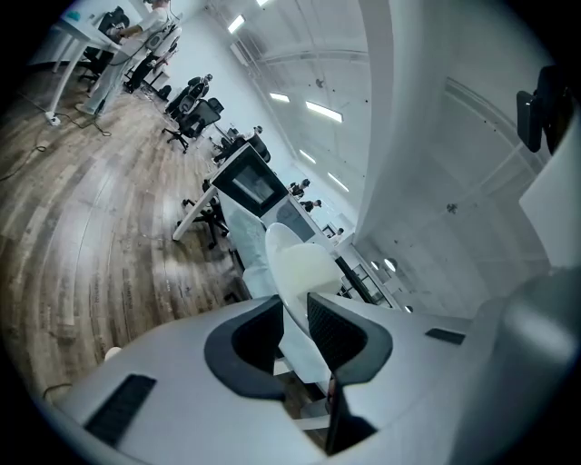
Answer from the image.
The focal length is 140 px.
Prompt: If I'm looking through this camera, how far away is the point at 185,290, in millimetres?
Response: 796 mm

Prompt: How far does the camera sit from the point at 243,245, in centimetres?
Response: 58.2 cm

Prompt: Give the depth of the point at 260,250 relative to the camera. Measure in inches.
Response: 22.7 in

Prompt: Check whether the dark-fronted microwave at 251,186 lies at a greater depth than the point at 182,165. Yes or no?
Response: No

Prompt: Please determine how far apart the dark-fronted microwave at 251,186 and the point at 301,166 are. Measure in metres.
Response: 5.500 m

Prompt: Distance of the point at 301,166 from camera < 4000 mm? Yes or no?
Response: No

